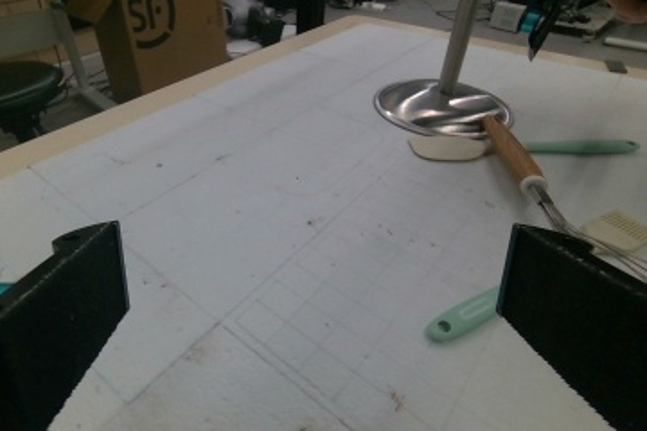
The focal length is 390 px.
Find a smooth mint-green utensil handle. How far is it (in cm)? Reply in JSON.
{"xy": [473, 311], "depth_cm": 22.8}
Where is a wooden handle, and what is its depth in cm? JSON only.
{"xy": [513, 153], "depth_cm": 32.6}
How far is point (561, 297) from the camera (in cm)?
7.4
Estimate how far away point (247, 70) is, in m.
0.527
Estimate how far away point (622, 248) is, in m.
0.264
